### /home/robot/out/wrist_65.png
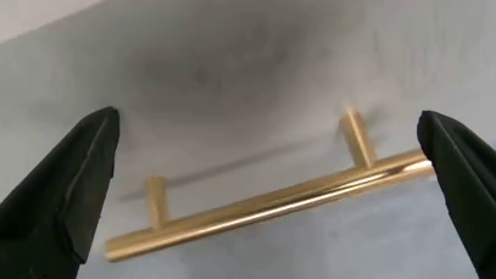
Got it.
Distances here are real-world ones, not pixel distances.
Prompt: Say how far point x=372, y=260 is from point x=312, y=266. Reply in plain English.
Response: approx 0.085 m

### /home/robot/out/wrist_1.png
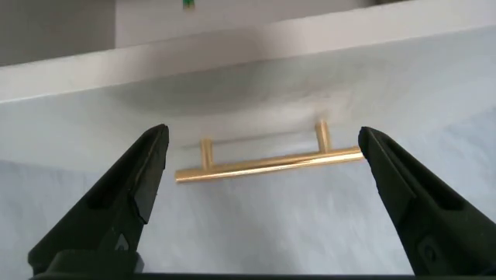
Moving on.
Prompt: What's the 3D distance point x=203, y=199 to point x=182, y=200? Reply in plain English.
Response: About 0.025 m, straight-line.

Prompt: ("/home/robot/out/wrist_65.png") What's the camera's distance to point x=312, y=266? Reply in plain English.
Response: Point x=312, y=266 sits about 0.582 m away.

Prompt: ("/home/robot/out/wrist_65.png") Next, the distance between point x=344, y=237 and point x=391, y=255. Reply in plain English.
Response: Roughly 0.067 m.

